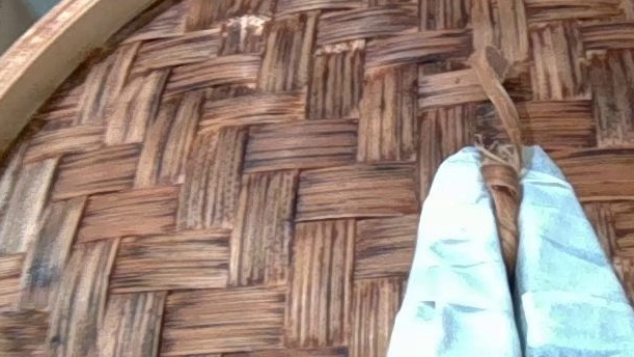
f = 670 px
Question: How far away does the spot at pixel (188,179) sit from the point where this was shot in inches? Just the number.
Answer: 7

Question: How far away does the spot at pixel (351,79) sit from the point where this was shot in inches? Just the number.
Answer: 7

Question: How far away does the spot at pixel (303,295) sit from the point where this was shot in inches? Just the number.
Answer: 6

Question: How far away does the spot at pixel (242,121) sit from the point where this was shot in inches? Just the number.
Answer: 7

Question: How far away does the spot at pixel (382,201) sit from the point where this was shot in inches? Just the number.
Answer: 6

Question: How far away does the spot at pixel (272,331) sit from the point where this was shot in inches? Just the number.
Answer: 6

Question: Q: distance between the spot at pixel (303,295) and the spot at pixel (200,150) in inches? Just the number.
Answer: 2

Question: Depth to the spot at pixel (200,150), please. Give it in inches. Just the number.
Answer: 7

